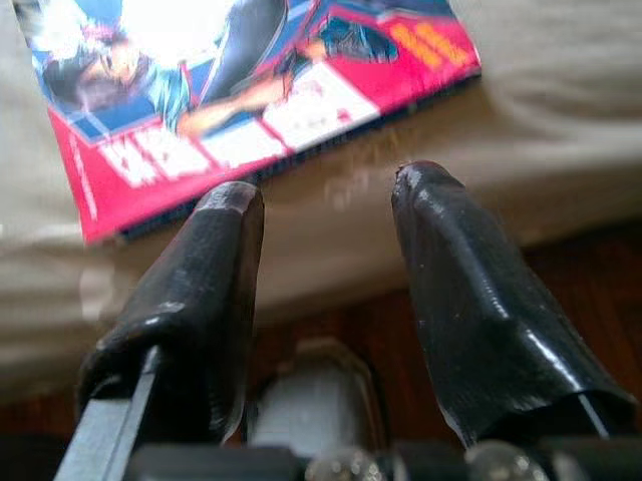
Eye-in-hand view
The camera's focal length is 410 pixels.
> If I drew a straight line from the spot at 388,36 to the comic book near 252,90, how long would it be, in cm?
about 7.1 cm
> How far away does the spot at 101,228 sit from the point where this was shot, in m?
about 0.207 m
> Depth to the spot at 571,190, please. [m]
about 0.207 m
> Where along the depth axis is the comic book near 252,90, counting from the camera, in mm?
about 199 mm
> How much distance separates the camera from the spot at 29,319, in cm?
about 22.6 cm
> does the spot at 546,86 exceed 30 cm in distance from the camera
no
